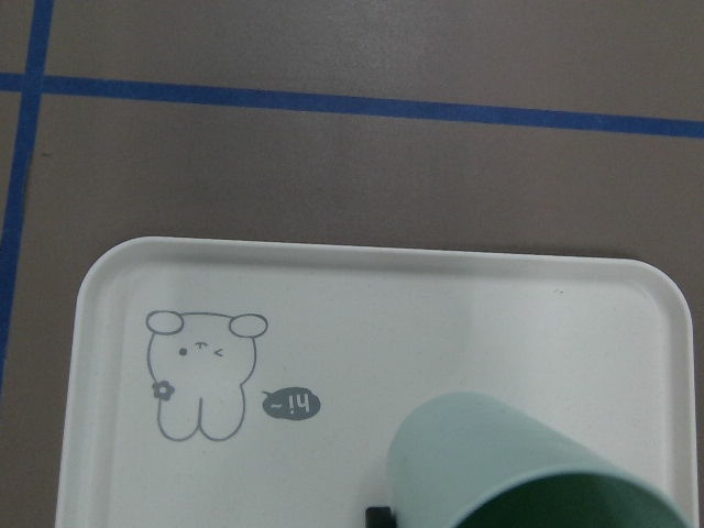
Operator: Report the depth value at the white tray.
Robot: 25.4 centimetres
